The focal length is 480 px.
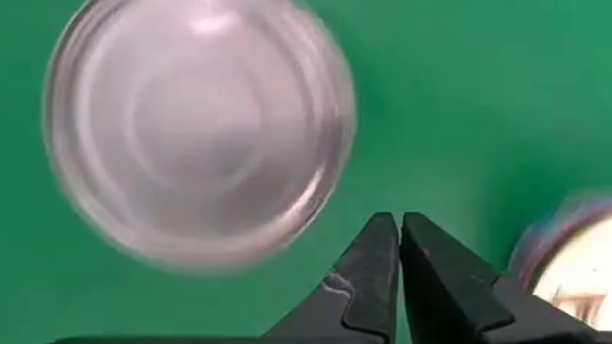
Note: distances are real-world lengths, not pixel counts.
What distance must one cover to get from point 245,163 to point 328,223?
7.3 centimetres

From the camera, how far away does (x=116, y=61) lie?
136 mm

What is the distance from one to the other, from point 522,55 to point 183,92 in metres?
0.123

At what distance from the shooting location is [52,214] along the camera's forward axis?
0.221 metres

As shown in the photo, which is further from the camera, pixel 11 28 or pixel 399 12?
pixel 11 28

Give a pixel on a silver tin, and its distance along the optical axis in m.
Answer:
(197, 111), 0.134 m

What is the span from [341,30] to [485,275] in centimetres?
13.2

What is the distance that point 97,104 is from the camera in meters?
0.139

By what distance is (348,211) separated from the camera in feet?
0.644

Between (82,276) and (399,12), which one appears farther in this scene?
(82,276)

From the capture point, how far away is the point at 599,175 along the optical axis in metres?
0.174

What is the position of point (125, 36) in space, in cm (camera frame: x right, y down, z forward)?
(-4.8, -3.7, 13.4)

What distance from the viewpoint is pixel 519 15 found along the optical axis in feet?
0.557

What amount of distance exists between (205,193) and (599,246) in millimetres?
121

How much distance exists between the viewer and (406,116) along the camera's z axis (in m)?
0.185

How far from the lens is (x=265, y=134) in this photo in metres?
0.133

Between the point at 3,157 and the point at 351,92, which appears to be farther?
the point at 3,157

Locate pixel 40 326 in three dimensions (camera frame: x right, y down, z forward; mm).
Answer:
(-118, 70, 233)
